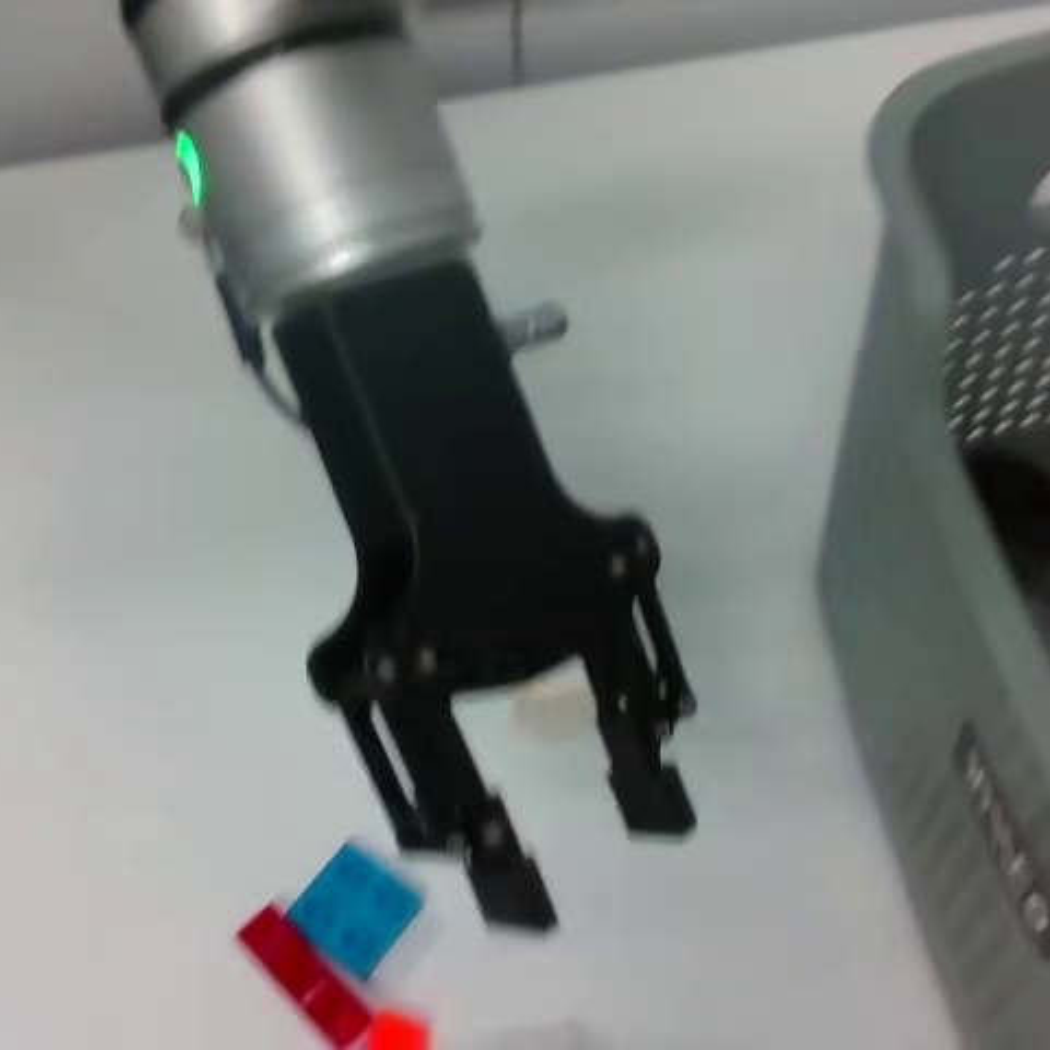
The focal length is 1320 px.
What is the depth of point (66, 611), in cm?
49.5
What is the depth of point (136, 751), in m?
0.460
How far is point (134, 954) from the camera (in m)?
0.420
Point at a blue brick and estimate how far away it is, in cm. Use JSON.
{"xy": [357, 906], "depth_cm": 41.2}
